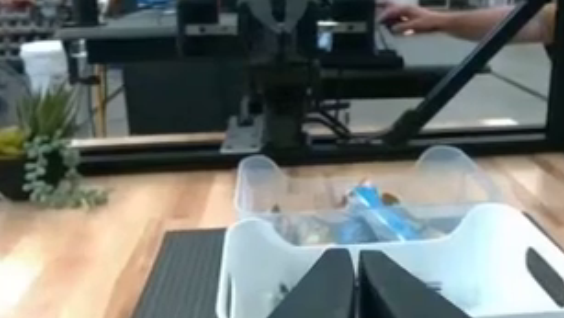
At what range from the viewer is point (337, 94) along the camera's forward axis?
2.492 feet

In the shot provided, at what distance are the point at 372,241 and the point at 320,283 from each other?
1.116 feet

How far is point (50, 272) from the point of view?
0.416 meters

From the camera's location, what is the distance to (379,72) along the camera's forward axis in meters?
0.748

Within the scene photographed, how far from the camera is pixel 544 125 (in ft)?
2.137

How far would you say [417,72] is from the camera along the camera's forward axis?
29.54 inches

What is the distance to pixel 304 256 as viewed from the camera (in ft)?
1.208

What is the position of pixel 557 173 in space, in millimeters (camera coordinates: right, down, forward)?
(253, 14, 537)

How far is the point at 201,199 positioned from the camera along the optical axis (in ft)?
1.686

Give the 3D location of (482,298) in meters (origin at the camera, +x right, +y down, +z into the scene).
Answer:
(0.129, 0.090, 0.377)

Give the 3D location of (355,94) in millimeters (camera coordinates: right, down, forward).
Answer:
(94, -82, 759)

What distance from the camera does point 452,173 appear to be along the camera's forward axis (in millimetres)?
541

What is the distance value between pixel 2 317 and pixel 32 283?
3.5 centimetres

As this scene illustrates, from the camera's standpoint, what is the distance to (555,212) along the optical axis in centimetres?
46.8
